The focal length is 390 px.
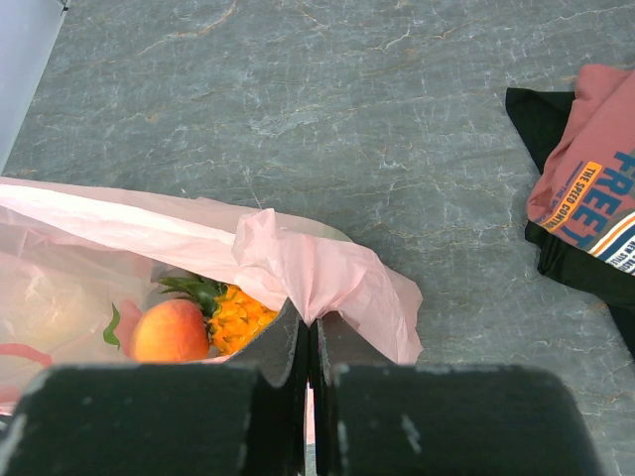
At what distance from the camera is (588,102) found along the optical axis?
0.398m

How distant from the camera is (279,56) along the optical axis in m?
0.560

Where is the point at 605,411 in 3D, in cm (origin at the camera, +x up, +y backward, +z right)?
(-16.6, -37.0, 27.9)

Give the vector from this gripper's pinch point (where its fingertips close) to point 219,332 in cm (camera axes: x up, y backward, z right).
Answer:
(-7.0, -22.5, -9.1)

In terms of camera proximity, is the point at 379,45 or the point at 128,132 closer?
the point at 379,45

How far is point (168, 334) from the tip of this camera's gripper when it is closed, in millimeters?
258

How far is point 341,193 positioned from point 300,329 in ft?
1.300

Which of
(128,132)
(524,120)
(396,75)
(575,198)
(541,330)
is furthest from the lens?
(128,132)

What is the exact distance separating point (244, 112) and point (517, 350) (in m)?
0.455

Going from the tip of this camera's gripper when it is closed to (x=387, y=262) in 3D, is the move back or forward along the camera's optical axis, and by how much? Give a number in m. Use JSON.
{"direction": "forward", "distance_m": 0.305}

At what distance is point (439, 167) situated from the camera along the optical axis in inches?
18.33

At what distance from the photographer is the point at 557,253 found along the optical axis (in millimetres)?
394

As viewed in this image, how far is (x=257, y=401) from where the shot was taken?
3.8 cm

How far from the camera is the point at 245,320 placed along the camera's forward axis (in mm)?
372

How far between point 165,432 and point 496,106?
0.523 metres

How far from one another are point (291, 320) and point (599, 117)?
1.350 feet

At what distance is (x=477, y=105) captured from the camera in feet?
1.549

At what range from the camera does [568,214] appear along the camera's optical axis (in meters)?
0.355

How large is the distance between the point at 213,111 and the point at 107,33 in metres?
0.283

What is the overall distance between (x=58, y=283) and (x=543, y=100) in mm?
532

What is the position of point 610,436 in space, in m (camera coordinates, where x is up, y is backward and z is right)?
(-0.188, -0.365, 0.280)

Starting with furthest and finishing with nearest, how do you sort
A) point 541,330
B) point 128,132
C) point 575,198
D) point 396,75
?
point 128,132 → point 396,75 → point 541,330 → point 575,198

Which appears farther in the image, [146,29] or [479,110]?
[146,29]

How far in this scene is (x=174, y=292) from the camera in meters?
0.410

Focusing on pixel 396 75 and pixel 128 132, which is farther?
pixel 128 132

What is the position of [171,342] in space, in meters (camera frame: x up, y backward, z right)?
(-0.095, -0.355, -0.133)

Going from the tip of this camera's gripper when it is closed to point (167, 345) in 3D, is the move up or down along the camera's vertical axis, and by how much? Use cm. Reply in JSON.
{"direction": "down", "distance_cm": 7.7}
